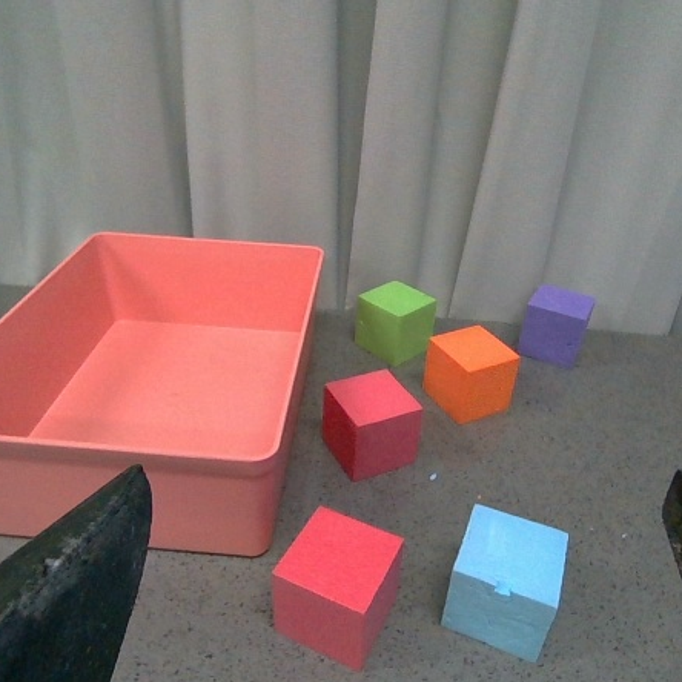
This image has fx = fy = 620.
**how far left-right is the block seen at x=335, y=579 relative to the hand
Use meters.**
left by 0.016 meters

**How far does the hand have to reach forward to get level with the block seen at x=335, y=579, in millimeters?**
164 millimeters

